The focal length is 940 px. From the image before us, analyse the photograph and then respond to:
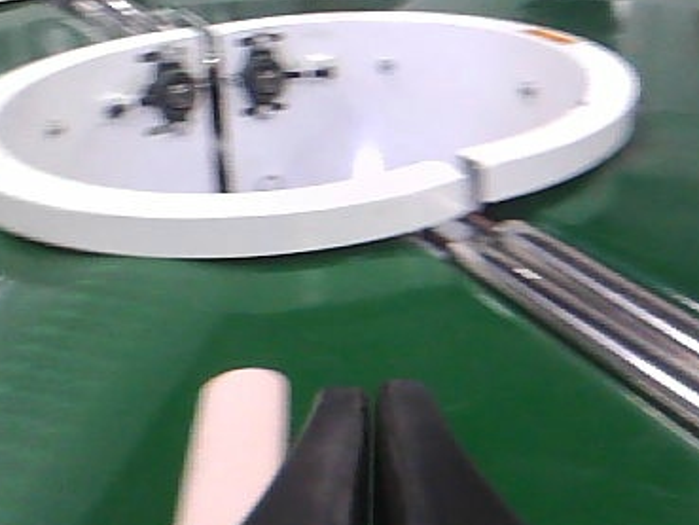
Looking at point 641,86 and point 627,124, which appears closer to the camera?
point 627,124

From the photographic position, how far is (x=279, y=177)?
122.8cm

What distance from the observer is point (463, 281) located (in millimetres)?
628

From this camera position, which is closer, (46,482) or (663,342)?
(46,482)

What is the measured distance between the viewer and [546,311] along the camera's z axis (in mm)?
588

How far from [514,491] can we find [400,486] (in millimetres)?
368

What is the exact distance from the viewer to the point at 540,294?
60.8cm

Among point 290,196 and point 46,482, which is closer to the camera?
point 46,482

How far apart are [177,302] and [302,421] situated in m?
0.16

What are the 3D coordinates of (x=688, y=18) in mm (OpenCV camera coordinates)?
(460, -332, 1256)

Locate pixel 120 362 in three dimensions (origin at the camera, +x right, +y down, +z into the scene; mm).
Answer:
(-134, 59, 557)

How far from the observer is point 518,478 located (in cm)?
45.3

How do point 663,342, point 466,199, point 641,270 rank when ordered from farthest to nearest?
point 466,199, point 641,270, point 663,342

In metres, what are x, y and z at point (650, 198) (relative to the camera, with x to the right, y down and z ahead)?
(0.238, -0.051, 0.736)

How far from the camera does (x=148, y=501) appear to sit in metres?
0.45

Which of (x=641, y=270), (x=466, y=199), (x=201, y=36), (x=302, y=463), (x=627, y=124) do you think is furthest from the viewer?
(x=201, y=36)

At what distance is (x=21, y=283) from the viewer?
64.8 cm

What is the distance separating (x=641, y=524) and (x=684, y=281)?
0.786ft

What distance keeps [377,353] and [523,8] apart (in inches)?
37.05

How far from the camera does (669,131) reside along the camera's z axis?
0.86 metres

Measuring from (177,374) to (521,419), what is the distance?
0.20 m

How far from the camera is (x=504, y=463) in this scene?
1.520ft

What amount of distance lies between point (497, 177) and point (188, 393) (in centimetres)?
30.4
